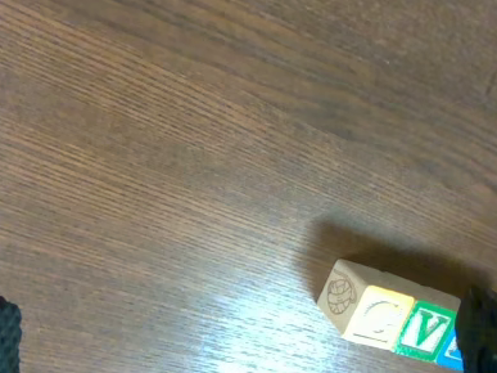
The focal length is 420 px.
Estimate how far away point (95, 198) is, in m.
0.186
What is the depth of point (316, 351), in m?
0.235
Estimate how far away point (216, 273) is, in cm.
20.9
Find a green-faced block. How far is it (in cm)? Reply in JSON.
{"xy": [428, 328], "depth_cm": 21.0}
